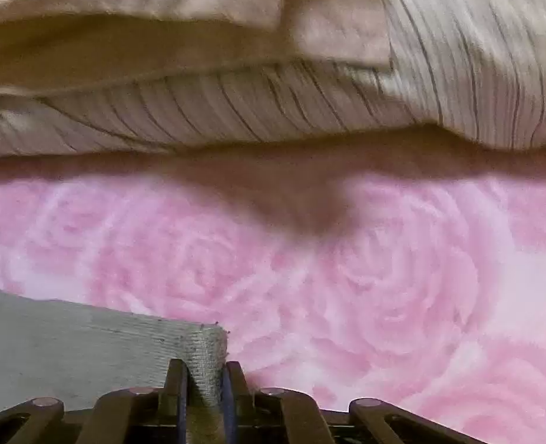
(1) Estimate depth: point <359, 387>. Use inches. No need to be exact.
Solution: Approximately 7 inches
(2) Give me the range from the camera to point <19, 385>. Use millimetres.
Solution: Approximately 187 millimetres
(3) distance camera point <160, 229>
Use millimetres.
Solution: Approximately 256 millimetres
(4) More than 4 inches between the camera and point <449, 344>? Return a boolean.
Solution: True
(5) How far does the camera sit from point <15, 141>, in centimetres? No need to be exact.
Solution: Approximately 29 centimetres
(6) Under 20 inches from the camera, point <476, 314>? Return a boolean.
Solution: True
